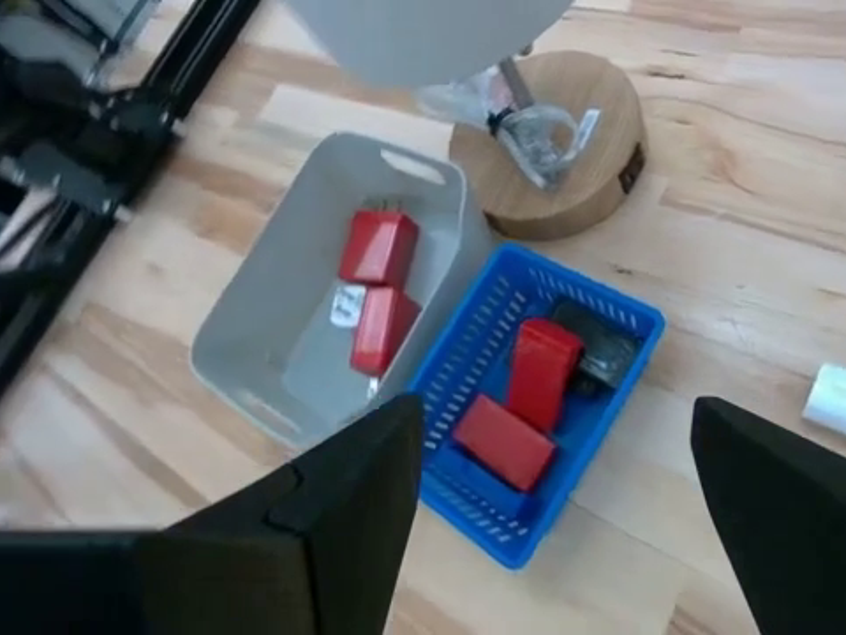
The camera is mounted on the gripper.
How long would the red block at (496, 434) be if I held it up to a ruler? 6.1 cm
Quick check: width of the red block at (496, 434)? 3.4 cm
